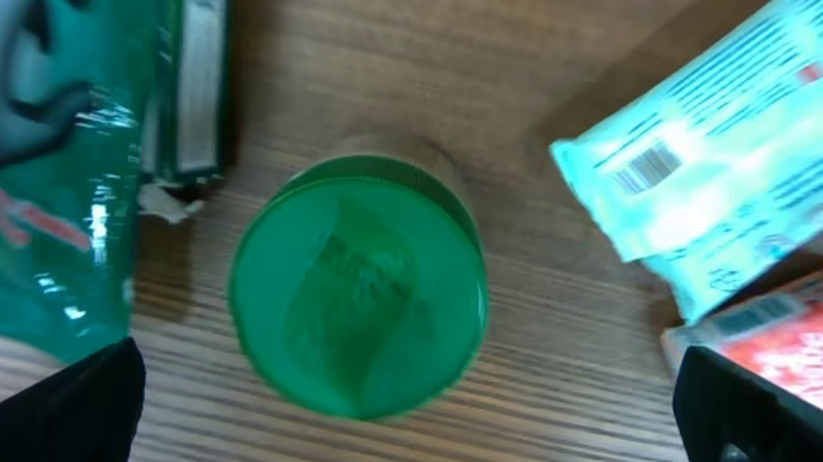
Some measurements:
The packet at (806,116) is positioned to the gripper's right.
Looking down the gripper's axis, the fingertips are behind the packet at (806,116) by nine centimetres.
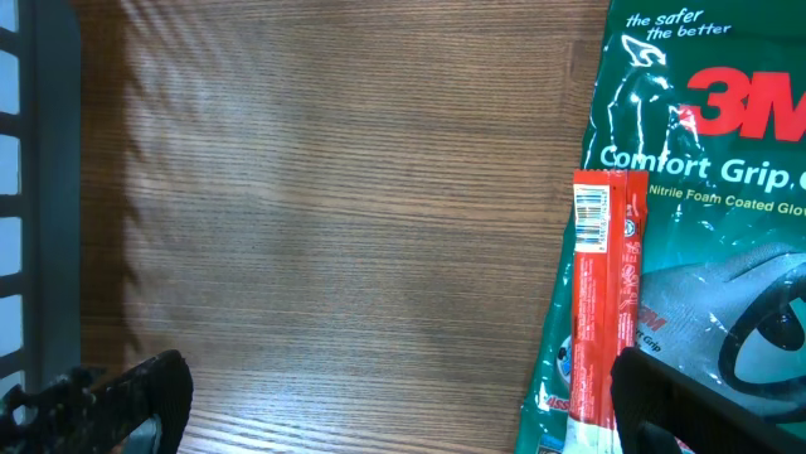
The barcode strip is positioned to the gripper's right.
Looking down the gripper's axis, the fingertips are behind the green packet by twelve centimetres.
